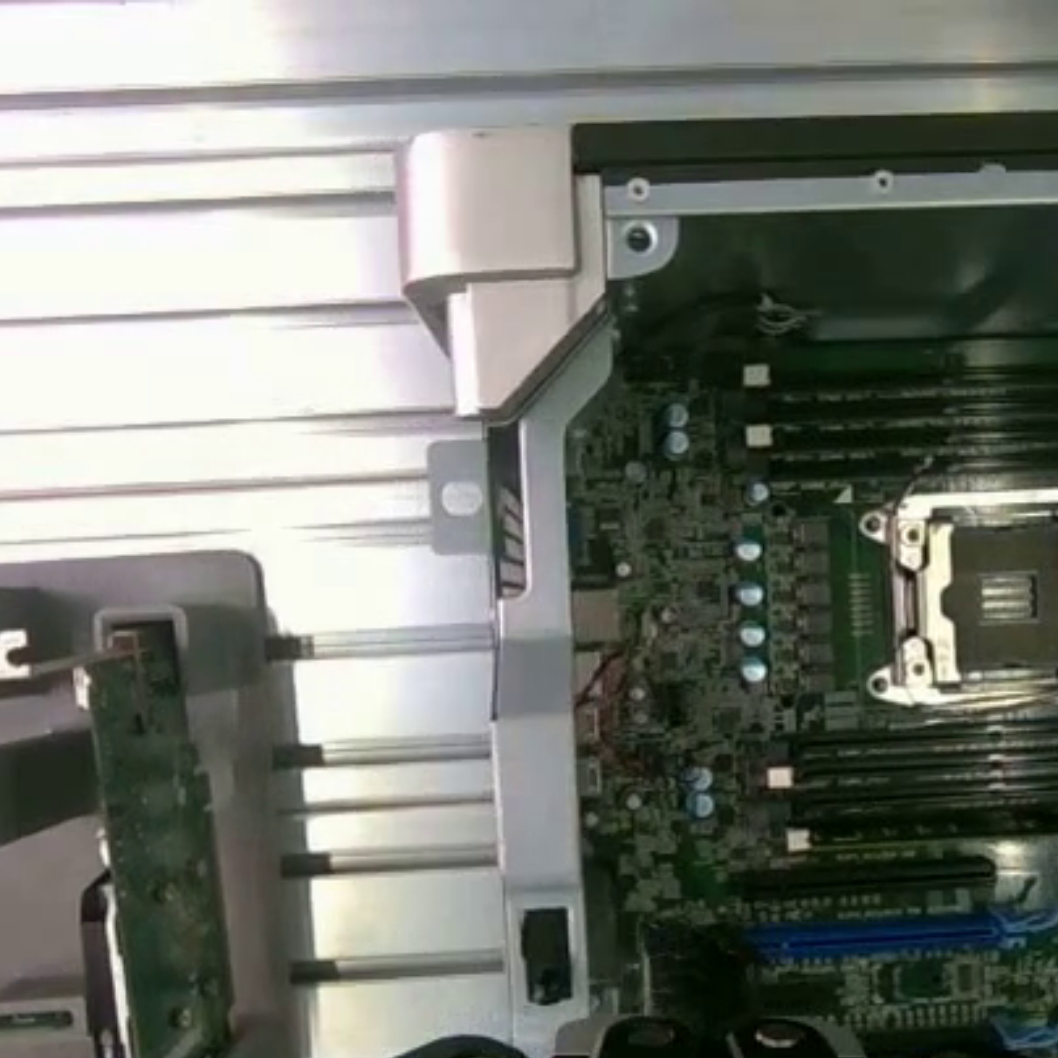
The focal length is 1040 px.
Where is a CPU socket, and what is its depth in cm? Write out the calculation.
Position in the image: (1006, 574)
Endpoints: (1003, 490), (1010, 705)
Size in pixels = sqrt((1010 - 1003)^2 + (705 - 490)^2) = 215 px
Actual size ≈ 7.5 cm
Depth = focal length * actual size / size in pixels = 1040 * 7.5 / 215 = 36.3 cm
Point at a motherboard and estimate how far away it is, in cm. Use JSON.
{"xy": [983, 661], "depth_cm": 35.8}
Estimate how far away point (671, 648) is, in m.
0.356
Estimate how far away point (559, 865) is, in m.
0.208
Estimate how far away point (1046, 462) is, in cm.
35.8
